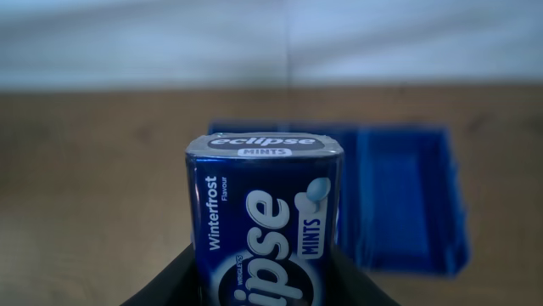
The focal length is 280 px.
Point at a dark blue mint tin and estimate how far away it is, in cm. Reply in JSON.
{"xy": [266, 216], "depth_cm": 6.8}
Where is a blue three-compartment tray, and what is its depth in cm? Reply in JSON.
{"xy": [407, 195], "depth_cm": 38.1}
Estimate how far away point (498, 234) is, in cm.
35.6
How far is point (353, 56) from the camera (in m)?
0.405
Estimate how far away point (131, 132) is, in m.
0.471
